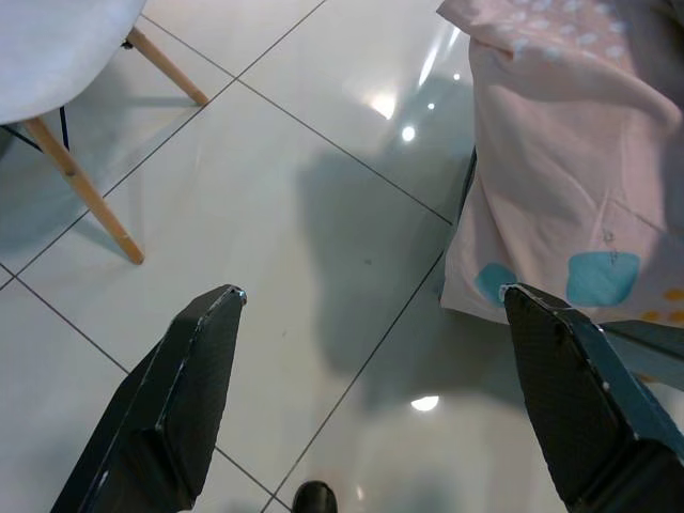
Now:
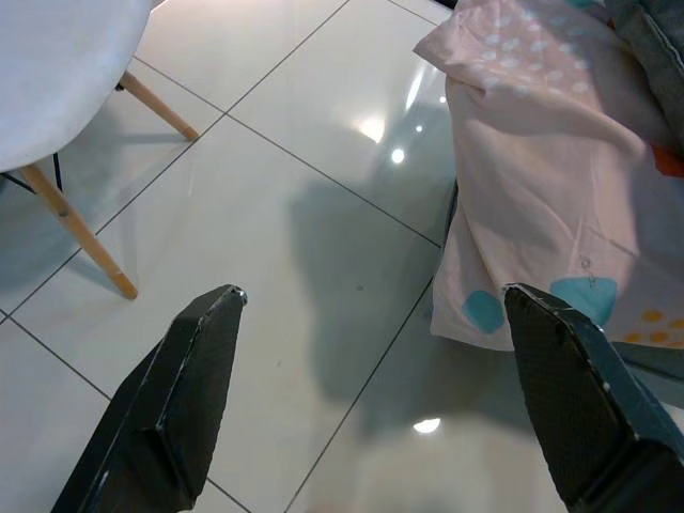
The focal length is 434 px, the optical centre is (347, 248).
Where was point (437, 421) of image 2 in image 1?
[436, 399]
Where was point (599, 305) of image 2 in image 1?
[618, 281]
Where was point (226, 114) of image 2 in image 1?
[236, 80]
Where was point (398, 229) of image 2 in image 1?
[408, 203]
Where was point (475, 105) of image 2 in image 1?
[500, 69]
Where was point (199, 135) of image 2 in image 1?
[209, 99]
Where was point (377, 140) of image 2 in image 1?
[389, 116]
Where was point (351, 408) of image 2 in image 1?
[354, 381]
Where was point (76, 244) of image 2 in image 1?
[83, 205]
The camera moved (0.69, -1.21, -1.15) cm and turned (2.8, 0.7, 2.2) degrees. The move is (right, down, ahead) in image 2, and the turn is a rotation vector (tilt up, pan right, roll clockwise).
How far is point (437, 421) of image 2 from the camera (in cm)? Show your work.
Match in image 1: (436, 399)
Lens distortion: small
With the camera's turn undone = (436, 399) rotated by (-2.8, -0.7, -2.2) degrees = (438, 419)
Disparity in y = 419 − 421 = -2 px, too small to triangulate
Depth ≈ 77.6 cm
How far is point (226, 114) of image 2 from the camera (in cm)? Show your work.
Match in image 1: (236, 80)
Lens distortion: small
With the camera's turn undone = (236, 80) rotated by (-2.8, -0.7, -2.2) degrees = (226, 108)
Disparity in y = 108 − 114 = -6 px, too small to triangulate
Depth ≈ 101.1 cm
